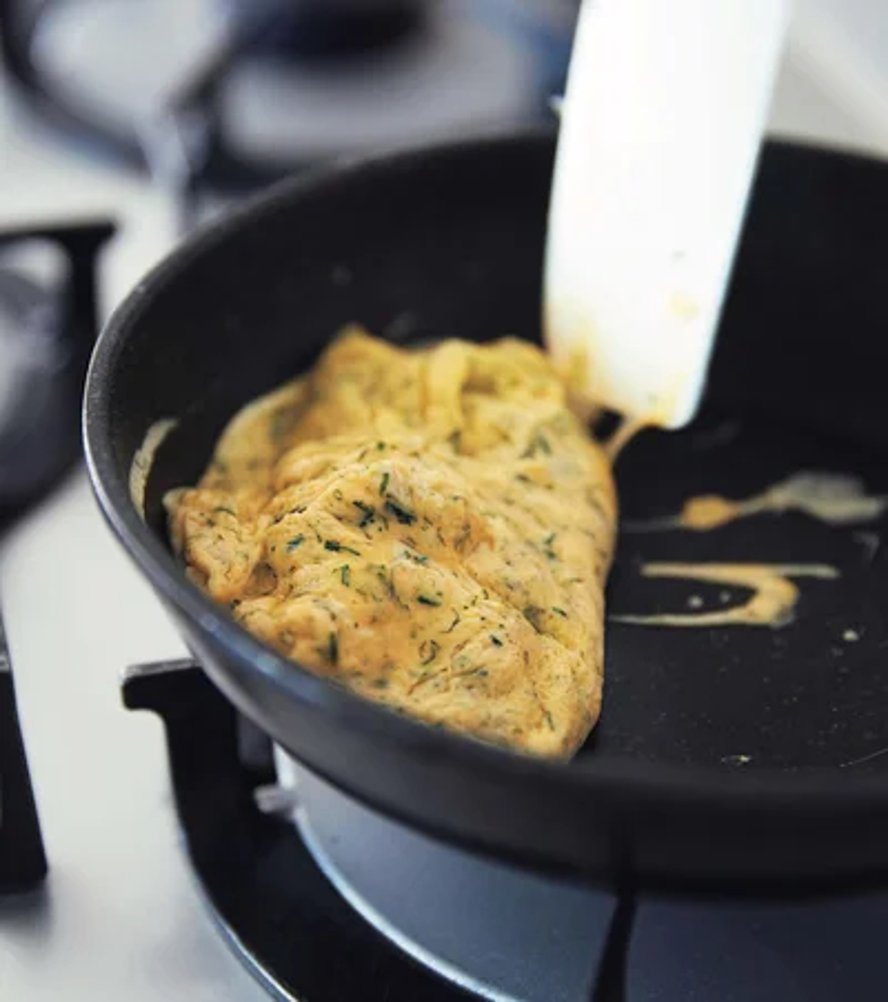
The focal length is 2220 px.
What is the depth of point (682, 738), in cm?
51.0
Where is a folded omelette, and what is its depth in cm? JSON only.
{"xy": [420, 534], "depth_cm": 50.4}
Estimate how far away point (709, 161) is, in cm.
54.8
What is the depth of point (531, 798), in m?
0.41
